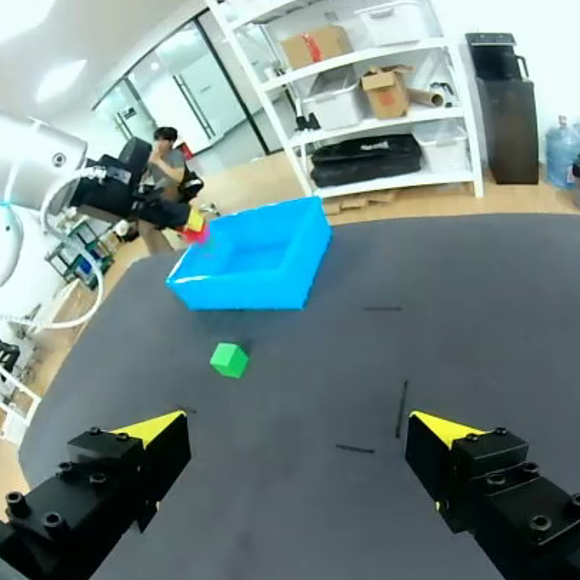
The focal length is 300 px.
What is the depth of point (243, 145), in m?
3.427
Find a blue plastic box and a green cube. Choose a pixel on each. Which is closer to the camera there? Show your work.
Blue plastic box: at (259, 259), depth: about 51.1 cm
Green cube: at (230, 359), depth: about 34.5 cm
Compare the depths: 34.5 < 51.1
Closer to the camera: green cube
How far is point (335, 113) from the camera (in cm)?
136.8
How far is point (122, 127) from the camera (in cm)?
304.4
